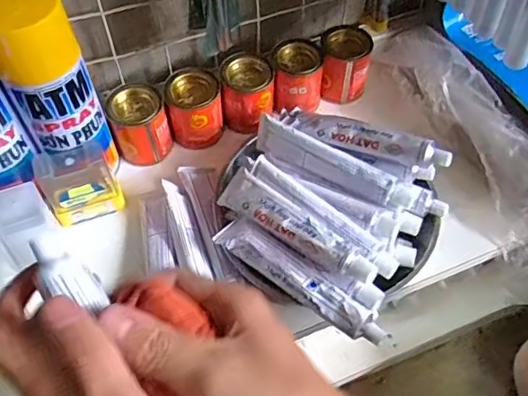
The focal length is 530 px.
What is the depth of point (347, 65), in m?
0.565
